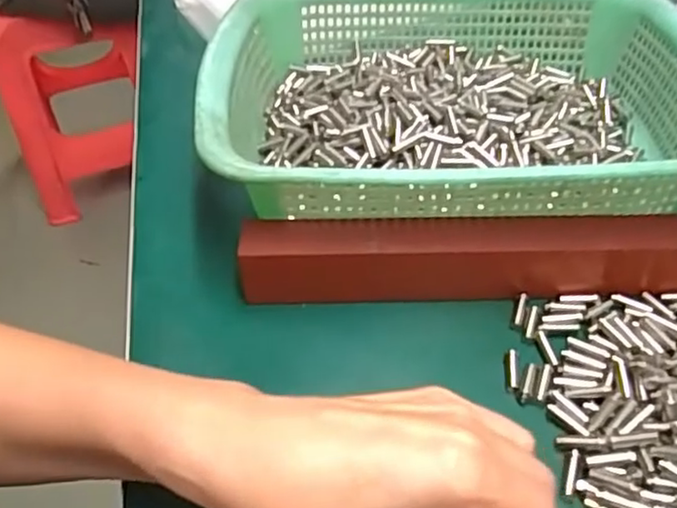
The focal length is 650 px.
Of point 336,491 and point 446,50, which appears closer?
point 336,491

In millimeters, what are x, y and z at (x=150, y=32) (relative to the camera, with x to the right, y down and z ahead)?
(-158, -188, 558)

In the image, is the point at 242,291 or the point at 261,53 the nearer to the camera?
the point at 242,291

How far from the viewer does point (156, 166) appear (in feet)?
1.383

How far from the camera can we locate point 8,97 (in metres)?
1.358

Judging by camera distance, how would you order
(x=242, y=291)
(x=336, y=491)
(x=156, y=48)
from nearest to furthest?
(x=336, y=491)
(x=242, y=291)
(x=156, y=48)

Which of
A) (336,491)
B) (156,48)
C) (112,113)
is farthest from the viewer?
(112,113)

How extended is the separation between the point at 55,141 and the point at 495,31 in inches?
46.33

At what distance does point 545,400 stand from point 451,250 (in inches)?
3.29

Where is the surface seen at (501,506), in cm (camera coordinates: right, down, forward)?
(5.1, 7.8, 20.2)

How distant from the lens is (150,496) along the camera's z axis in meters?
0.266

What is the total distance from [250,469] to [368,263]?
0.464ft

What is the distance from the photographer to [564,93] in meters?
0.443

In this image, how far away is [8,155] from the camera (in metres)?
1.812

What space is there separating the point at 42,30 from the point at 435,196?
1.169m

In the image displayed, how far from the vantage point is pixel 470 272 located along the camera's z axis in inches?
13.52

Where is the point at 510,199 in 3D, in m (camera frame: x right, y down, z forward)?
(0.088, -0.028, 0.327)

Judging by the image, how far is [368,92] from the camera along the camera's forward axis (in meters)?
0.413

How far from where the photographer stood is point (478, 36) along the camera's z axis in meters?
0.471

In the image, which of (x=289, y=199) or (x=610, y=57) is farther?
(x=610, y=57)

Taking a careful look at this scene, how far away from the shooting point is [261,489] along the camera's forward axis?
202 mm

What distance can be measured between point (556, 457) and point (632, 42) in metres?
0.303

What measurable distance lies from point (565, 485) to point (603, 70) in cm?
31.8
